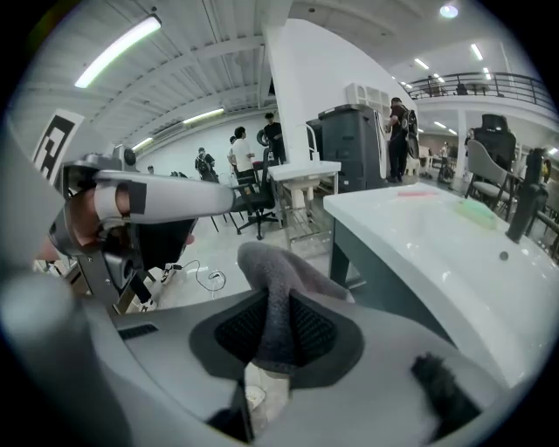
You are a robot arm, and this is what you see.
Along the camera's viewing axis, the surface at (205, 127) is 128.1 in out.
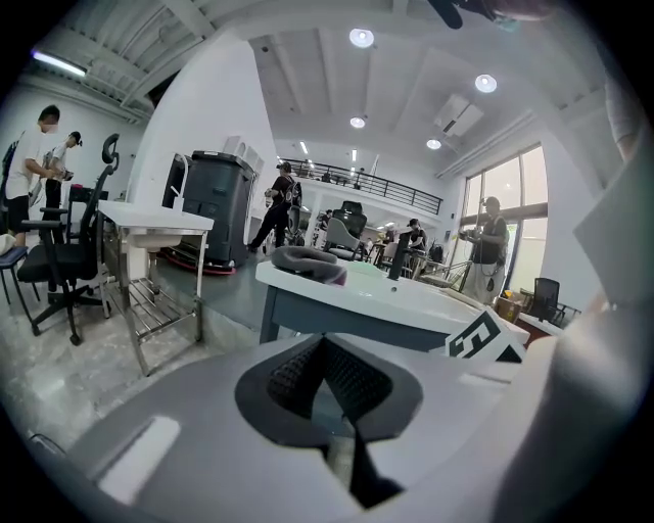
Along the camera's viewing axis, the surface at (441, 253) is 175.7 in out.
